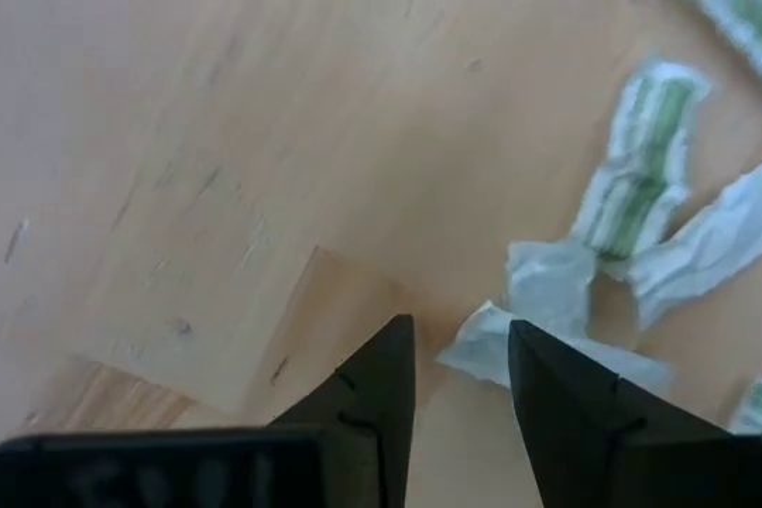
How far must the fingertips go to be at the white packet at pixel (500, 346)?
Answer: 10 millimeters
